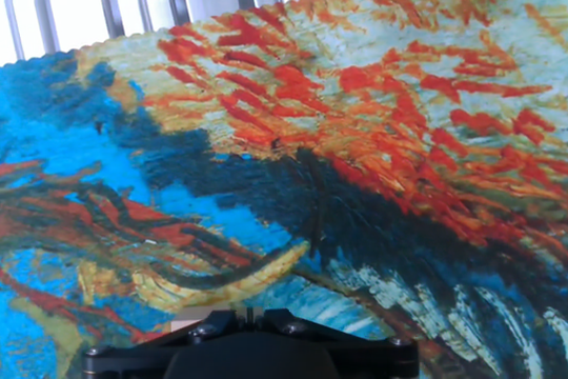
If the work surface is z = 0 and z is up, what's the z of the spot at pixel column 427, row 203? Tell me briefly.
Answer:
Its height is 0.000 m.
